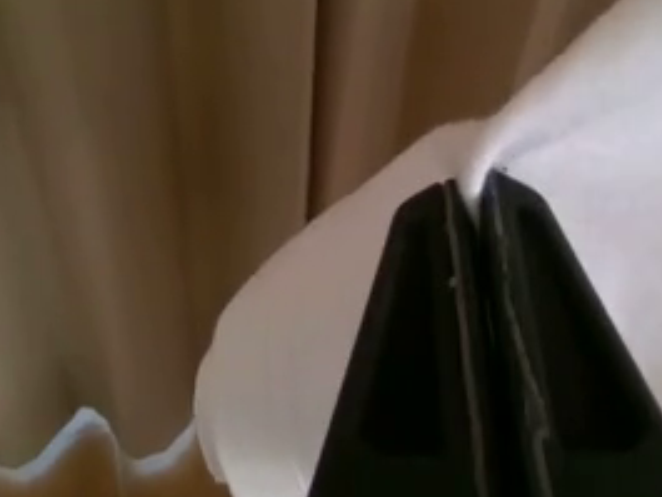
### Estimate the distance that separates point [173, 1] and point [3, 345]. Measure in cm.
50.6 cm

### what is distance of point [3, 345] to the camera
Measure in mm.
983 mm

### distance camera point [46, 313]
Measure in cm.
97.7 cm

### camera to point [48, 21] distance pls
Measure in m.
0.627 m

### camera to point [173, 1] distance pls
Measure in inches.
26.6 in

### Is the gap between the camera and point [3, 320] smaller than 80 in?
yes

